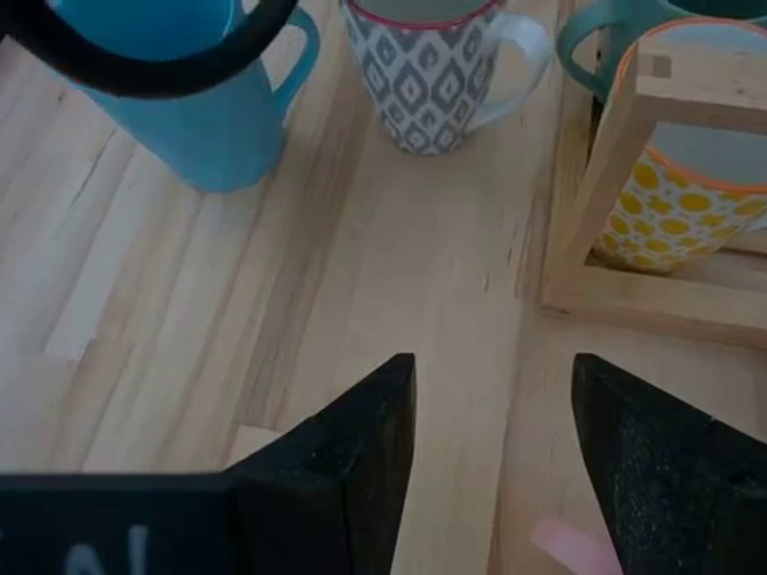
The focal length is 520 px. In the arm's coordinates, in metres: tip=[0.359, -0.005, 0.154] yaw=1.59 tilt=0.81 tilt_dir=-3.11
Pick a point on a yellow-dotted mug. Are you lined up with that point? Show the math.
Yellow-dotted mug: pixel (719, 182)
Spot straight below the gripper: (483, 477)
Offset right in the picture ≈ 0.084 m
Offset up in the picture ≈ 0.087 m
Picture right, in the arm's axes = (cos(yaw), sin(yaw)) = (cos(1.59), sin(1.59)) = (-0.019, 1.000)
Picture up, in the arm's axes = (-sin(yaw), cos(yaw)) = (-1.000, -0.019)
Move = offset right * picture right + offset up * picture up = 0.084 * (-0.019, 1.000) + 0.087 * (-1.000, -0.019) = (-0.089, 0.082) m
Target = tip + move = (0.359, -0.005) + (-0.089, 0.082) = (0.270, 0.077) m
Distance to move = sqrt((-0.089)^2 + 0.082^2) = 0.121 m
Lined up (within 0.02 m)? 0.121 >= 0.02, so no
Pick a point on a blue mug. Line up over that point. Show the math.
Blue mug: pixel (208, 130)
Spot straight below the gripper: (483, 477)
Offset right in the picture ≈ -0.140 m
Offset up in the picture ≈ 0.162 m
Picture right, in the arm's axes = (cos(yaw), sin(yaw)) = (cos(1.59), sin(1.59)) = (-0.019, 1.000)
Picture up, in the arm's axes = (-sin(yaw), cos(yaw)) = (-1.000, -0.019)
Move = offset right * picture right + offset up * picture up = -0.140 * (-0.019, 1.000) + 0.162 * (-1.000, -0.019) = (-0.159, -0.143) m
Target = tip + move = (0.359, -0.005) + (-0.159, -0.143) = (0.200, -0.148) m
Distance to move = sqrt((-0.159)^2 + (-0.143)^2) = 0.214 m
Lined up before moving (within 0.02 m)? 0.214 >= 0.02, so no
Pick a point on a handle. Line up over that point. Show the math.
Handle: pixel (513, 29)
Spot straight below the gripper: (483, 477)
Offset right in the picture ≈ 0.017 m
Offset up in the picture ≈ 0.205 m
Picture right, in the arm's axes = (cos(yaw), sin(yaw)) = (cos(1.59), sin(1.59)) = (-0.019, 1.000)
Picture up, in the arm's axes = (-sin(yaw), cos(yaw)) = (-1.000, -0.019)
Move = offset right * picture right + offset up * picture up = 0.017 * (-0.019, 1.000) + 0.205 * (-1.000, -0.019) = (-0.205, 0.013) m
Target = tip + move = (0.359, -0.005) + (-0.205, 0.013) = (0.154, 0.008) m
Distance to move = sqrt((-0.205)^2 + 0.013^2) = 0.205 m
Lined up before moving (within 0.02 m)? 0.205 >= 0.02, so no
